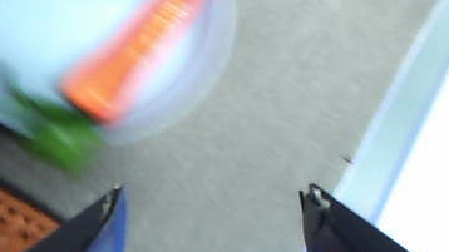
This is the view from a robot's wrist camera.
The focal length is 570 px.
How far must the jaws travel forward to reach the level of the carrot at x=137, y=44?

28.6 centimeters

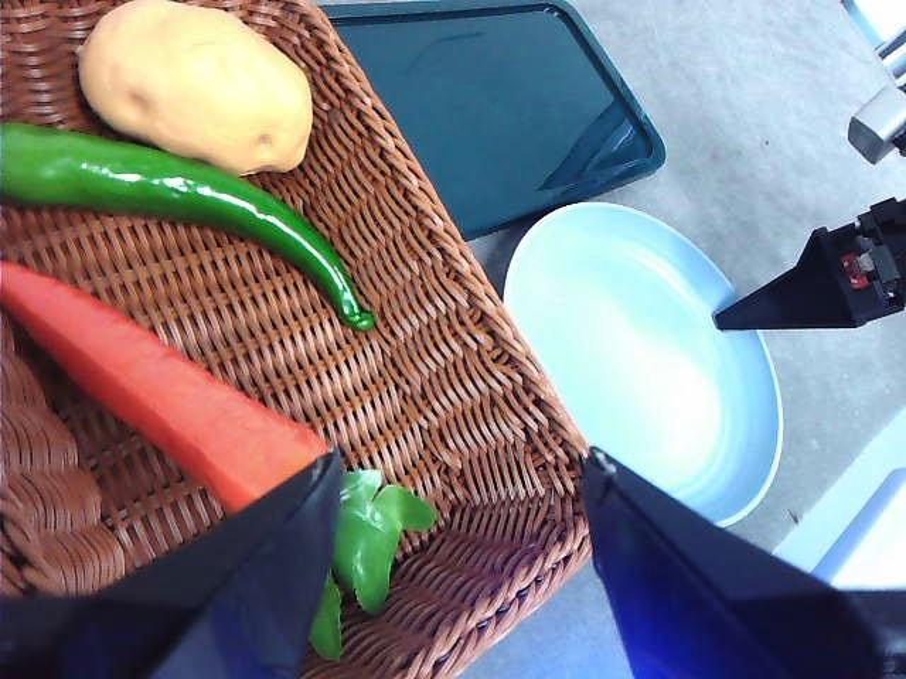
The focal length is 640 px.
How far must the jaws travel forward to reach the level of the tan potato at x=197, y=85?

16.0 centimeters

